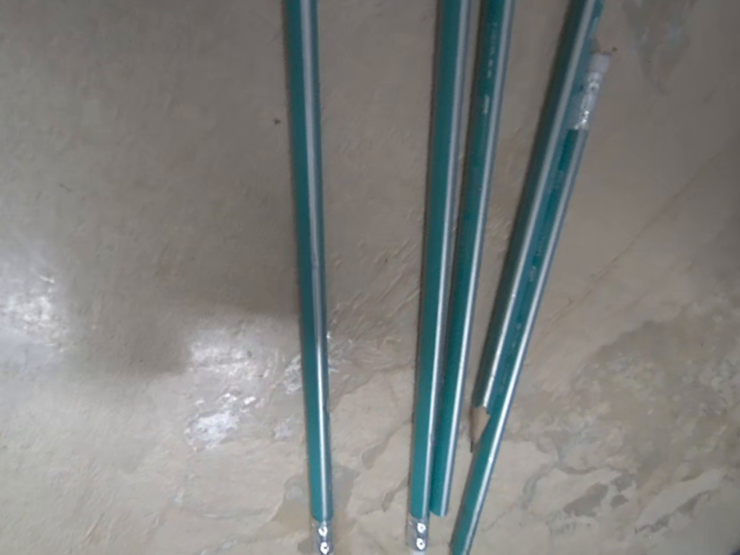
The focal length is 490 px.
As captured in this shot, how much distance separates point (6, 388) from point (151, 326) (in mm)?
36

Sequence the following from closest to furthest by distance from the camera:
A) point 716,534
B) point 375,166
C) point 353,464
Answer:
point 375,166 → point 353,464 → point 716,534

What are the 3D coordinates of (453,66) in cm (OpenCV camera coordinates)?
(1.9, -4.7, 12.5)

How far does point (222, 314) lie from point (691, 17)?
0.151 meters

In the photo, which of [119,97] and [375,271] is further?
[375,271]

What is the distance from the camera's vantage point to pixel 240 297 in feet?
0.405

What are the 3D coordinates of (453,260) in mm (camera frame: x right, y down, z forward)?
(23, -4, 144)

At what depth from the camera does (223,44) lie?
0.351ft

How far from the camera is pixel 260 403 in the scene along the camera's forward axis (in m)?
0.134

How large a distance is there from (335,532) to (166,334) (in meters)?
0.088

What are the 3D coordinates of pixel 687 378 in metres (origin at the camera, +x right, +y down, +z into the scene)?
(0.125, 0.039, 0.203)

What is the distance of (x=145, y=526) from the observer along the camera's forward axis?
132mm

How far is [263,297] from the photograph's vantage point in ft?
0.413

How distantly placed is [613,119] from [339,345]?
0.100m

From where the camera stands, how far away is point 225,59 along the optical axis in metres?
0.108

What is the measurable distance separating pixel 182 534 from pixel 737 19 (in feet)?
0.708

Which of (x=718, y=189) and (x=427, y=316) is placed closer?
(x=427, y=316)

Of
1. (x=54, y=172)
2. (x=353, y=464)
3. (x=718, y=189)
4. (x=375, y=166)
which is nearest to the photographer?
(x=54, y=172)

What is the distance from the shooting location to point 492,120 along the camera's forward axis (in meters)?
0.132

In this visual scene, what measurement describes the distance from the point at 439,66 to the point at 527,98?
0.092ft

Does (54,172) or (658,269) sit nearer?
(54,172)

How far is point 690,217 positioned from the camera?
0.176m

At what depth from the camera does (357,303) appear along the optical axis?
136 millimetres
